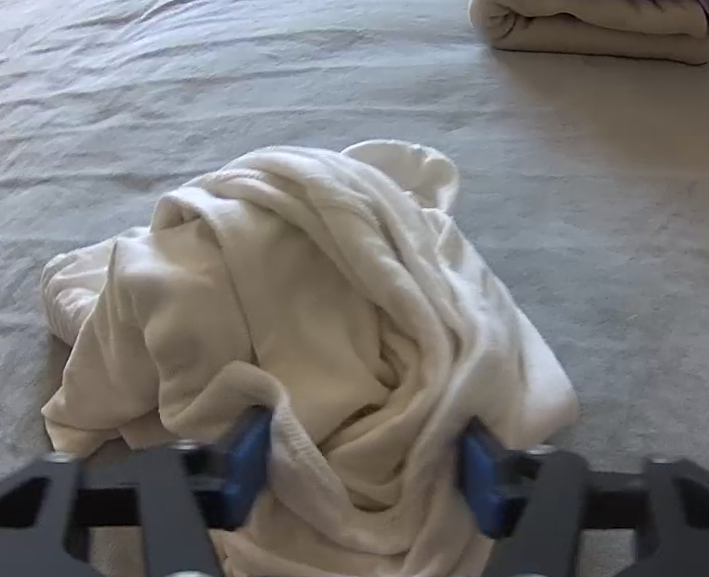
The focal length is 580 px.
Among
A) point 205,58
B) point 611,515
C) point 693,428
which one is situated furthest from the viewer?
point 205,58

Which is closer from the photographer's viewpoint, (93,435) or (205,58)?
(93,435)

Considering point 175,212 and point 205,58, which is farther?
point 205,58

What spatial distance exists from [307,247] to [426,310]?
0.122ft

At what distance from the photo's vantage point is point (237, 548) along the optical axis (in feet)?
0.448

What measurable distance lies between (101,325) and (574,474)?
0.556ft

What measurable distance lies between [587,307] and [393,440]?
0.423 feet

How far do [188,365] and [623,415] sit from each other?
14.7 cm

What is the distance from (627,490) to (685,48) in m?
0.392

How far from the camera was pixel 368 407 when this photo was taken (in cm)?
14.5

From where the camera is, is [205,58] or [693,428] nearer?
[693,428]

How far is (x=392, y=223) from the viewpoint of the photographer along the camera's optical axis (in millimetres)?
152

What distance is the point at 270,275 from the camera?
0.152 metres

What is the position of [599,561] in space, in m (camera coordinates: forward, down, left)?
(0.140, 0.077, -0.069)

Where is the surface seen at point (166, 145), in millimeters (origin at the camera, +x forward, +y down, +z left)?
(341, -88, 117)

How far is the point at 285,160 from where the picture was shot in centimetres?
16.2

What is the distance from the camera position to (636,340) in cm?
21.0

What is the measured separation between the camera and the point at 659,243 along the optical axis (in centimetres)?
24.6

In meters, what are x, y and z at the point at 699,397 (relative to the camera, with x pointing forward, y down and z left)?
(0.188, 0.041, -0.129)

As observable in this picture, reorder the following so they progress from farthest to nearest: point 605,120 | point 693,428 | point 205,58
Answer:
1. point 205,58
2. point 605,120
3. point 693,428

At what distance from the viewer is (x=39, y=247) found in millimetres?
284

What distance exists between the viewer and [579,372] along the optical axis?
20.3 centimetres

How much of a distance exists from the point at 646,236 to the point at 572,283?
54 millimetres
